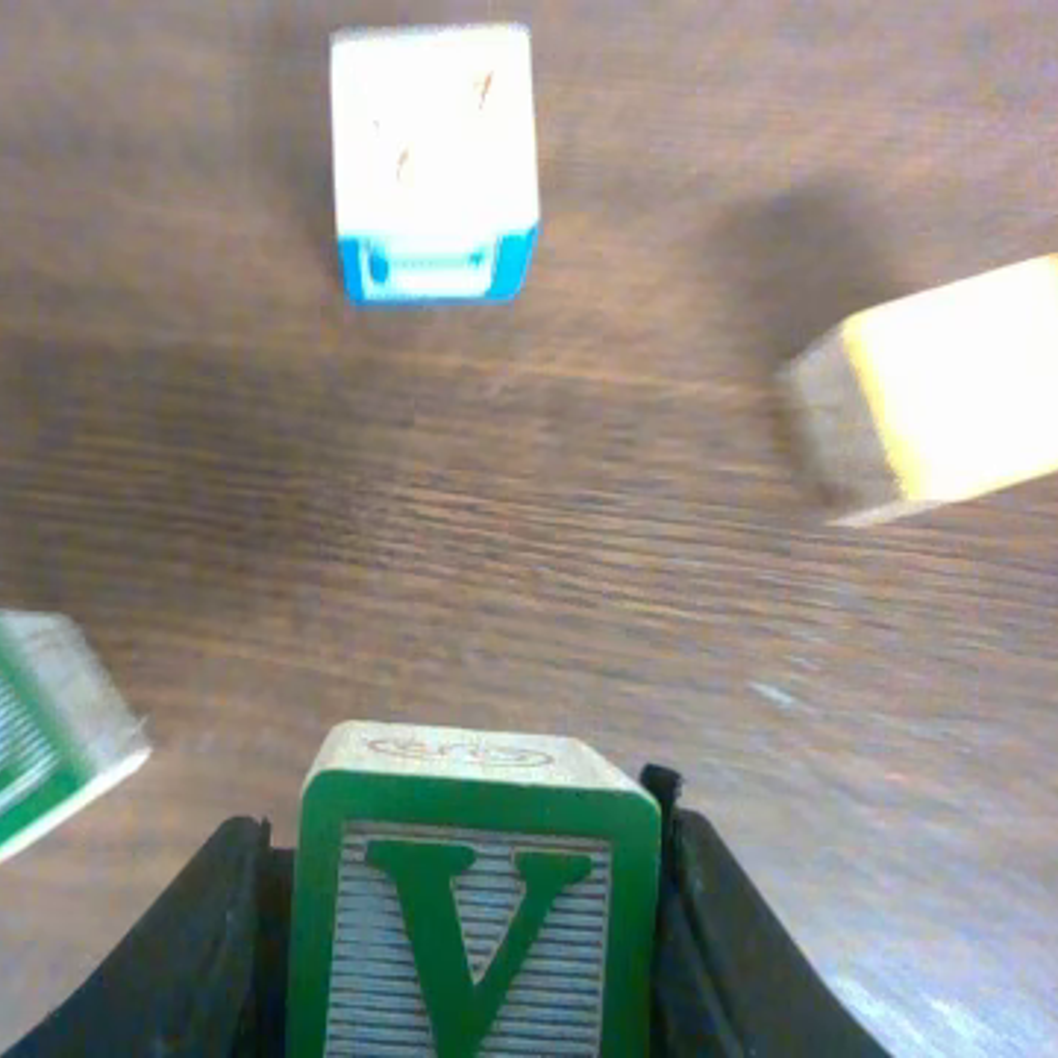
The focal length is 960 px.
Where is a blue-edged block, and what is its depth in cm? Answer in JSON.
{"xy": [433, 154], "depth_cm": 14.5}
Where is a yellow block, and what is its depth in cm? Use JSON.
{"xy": [956, 386], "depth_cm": 14.0}
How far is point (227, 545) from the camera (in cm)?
16.9
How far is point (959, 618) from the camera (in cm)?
16.6
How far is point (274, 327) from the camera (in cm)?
17.4
